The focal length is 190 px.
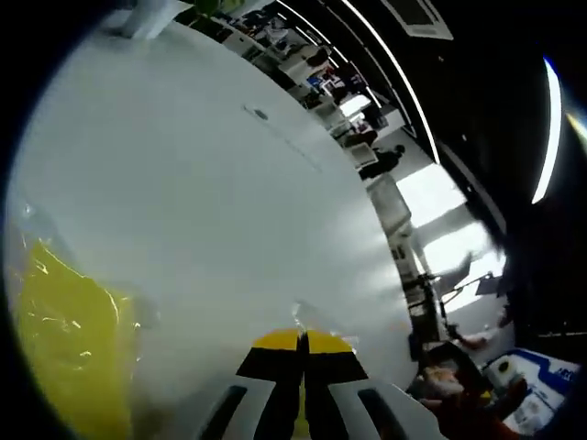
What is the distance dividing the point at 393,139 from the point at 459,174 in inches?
112.13

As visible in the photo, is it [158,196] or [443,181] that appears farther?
[443,181]

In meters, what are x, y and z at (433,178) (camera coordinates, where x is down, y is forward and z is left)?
(-1.733, 4.407, -3.665)

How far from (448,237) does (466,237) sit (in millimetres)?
506

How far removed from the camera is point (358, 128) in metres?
3.110

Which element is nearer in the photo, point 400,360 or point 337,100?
point 400,360

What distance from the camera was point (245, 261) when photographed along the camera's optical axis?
17.5 centimetres

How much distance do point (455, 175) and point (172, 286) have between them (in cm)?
589.5

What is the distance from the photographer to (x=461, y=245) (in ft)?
11.326

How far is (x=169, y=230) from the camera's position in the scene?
0.125m

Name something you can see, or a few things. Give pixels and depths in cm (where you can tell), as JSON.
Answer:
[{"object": "white table", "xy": [211, 183], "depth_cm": 18.0}, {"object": "yellow silicone block", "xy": [64, 353]}]

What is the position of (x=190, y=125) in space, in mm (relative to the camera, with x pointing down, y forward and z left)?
(-145, 183, 143)

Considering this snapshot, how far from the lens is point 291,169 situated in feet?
1.143

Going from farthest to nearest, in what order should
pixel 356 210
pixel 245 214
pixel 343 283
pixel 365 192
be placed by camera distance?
pixel 365 192, pixel 356 210, pixel 343 283, pixel 245 214

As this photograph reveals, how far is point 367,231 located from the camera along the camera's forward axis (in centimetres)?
57.9

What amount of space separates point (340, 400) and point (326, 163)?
0.594 metres

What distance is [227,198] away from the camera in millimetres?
191

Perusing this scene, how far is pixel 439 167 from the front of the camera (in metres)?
4.341
